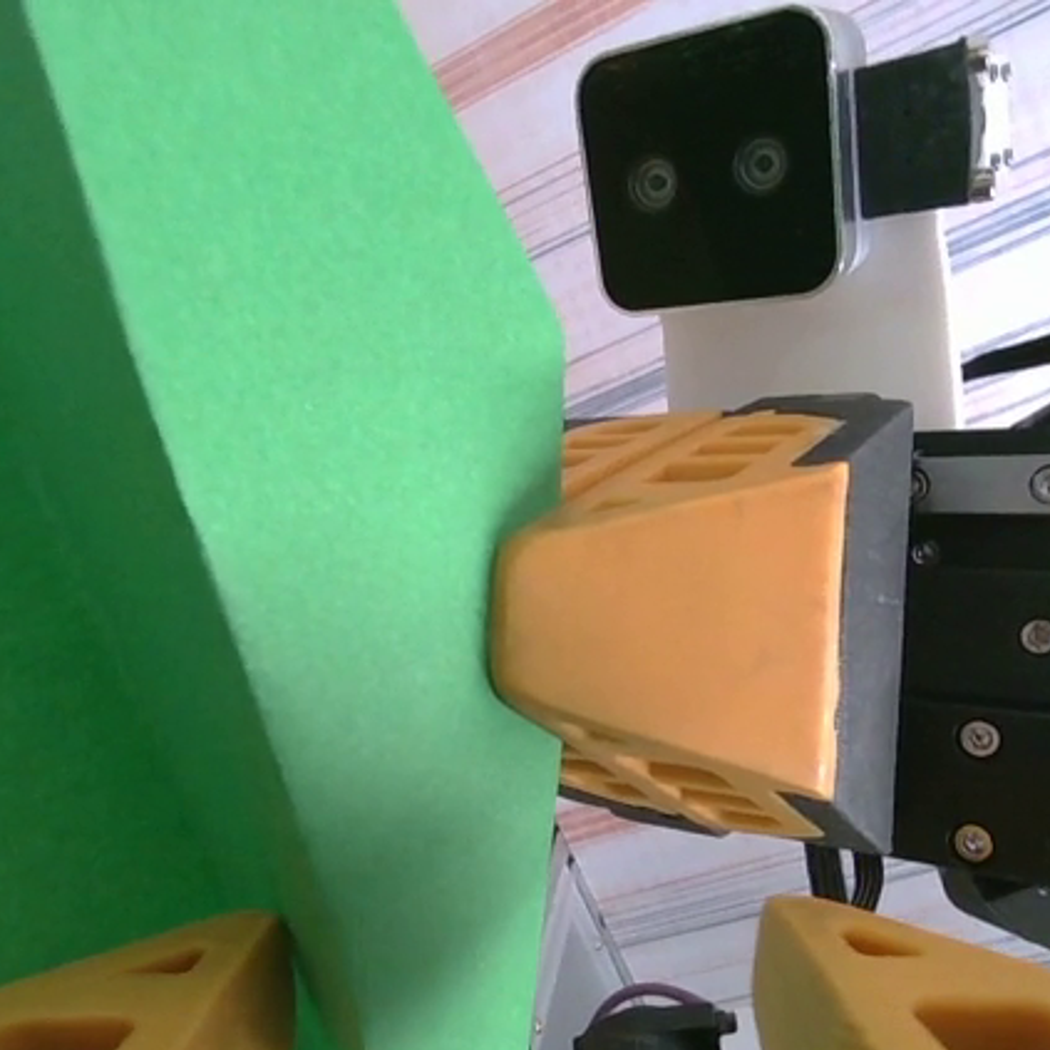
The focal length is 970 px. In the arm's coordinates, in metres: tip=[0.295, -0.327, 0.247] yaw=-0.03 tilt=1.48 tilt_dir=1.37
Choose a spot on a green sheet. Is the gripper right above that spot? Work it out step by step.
Green sheet: at (222, 415)
Spot straight below the gripper: (465, 957)
Offset right in the image ≈ -0.056 m
Offset up in the image ≈ 0.008 m
Image right, in the arm's axes = (cos(yaw), sin(yaw)) = (cos(-0.03), sin(-0.03)) = (1.000, -0.030)
Image up, in the arm's axes = (-sin(yaw), cos(yaw)) = (0.030, 1.000)
Move = offset right × image right + offset up × image up = -0.056 × (1.000, -0.030) + 0.008 × (0.030, 1.000) = (-0.056, 0.010) m
Target = tip + move = (0.295, -0.327) + (-0.056, 0.010) = (0.239, -0.317) m
Distance to move = √((-0.056)² + 0.010²) = 0.057 m
Lined up (within 0.02 m)? 0.057 ≥ 0.02, so no
